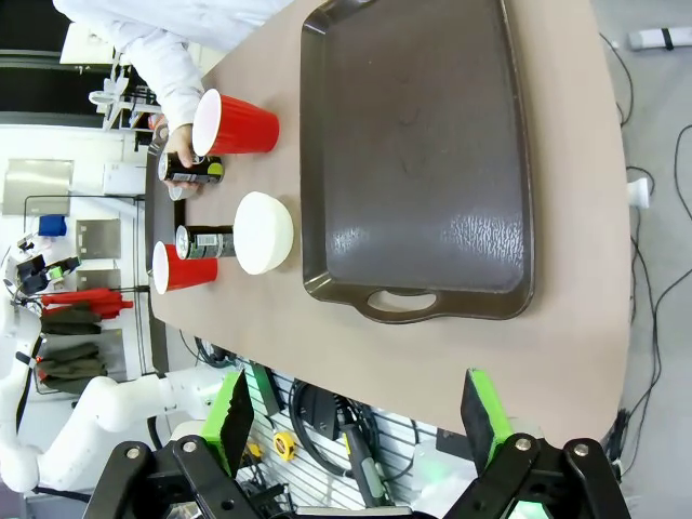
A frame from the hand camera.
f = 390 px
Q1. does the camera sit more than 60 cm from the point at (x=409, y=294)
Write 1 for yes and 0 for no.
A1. 0

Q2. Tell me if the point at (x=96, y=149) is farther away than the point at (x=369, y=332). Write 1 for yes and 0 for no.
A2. 1

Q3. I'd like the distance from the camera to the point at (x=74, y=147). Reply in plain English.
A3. Seen from the camera, the point at (x=74, y=147) lies at a depth of 319.0 cm.

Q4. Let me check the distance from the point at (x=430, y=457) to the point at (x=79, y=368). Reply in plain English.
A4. Between the point at (x=430, y=457) and the point at (x=79, y=368), the distance is 404.5 cm.

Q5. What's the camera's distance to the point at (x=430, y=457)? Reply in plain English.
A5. By my estimate, the point at (x=430, y=457) is 54.9 cm from the camera.

